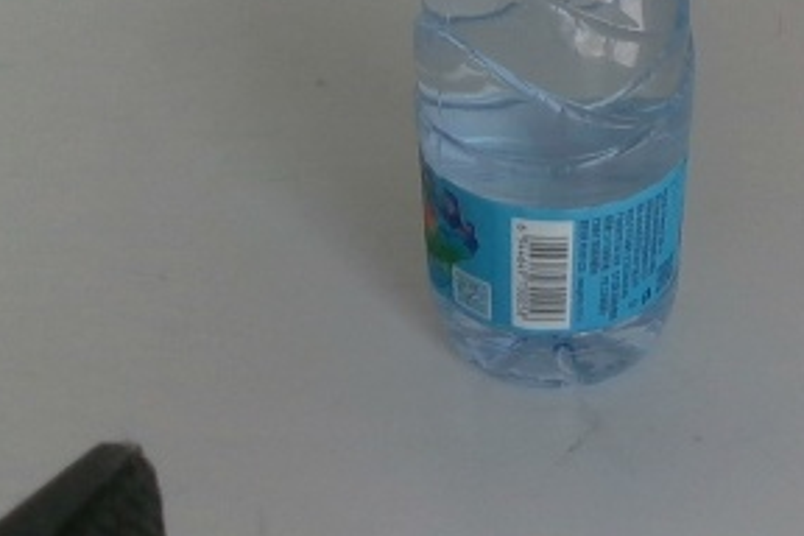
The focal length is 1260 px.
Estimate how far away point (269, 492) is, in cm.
29.8
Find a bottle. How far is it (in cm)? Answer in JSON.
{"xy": [554, 85], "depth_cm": 26.6}
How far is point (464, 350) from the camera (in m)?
0.324
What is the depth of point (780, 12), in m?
0.485
